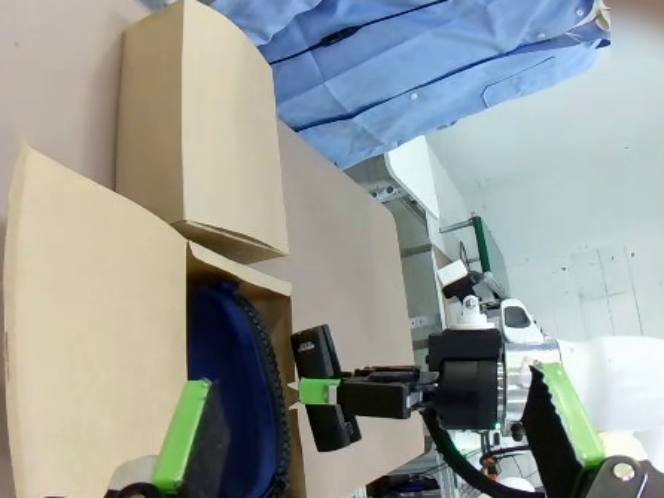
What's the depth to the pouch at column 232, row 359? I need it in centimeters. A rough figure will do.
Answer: The camera is 48 cm from the pouch at column 232, row 359.
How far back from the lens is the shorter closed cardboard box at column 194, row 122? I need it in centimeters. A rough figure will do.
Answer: Close to 47 cm.
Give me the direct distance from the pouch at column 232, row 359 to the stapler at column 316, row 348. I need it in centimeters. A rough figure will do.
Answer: About 8 cm apart.
